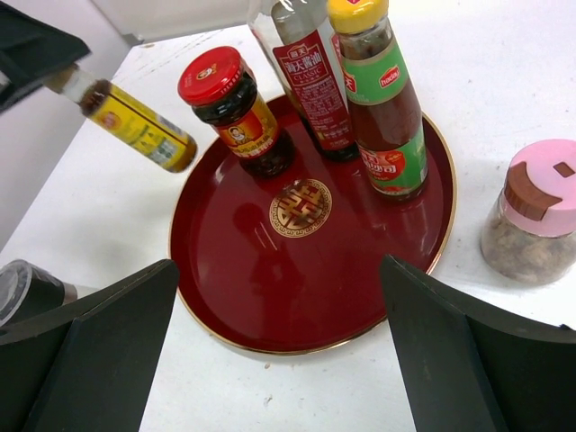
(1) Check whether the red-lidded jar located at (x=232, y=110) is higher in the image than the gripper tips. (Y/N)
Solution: Y.
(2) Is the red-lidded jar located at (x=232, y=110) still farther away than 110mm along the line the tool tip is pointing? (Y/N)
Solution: Y.
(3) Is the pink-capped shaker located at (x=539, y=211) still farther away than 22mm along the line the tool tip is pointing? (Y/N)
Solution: Y.
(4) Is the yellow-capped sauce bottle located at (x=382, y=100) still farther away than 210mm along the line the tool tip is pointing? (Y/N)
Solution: N.
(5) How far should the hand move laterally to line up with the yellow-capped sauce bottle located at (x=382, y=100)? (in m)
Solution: Close to 0.07m right.
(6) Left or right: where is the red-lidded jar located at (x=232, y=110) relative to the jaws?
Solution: I'd say left.
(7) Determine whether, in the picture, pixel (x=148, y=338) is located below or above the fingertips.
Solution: In the picture, pixel (x=148, y=338) is below the fingertips.
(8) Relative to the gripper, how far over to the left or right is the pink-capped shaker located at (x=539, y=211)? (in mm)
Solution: From here, 141mm right.
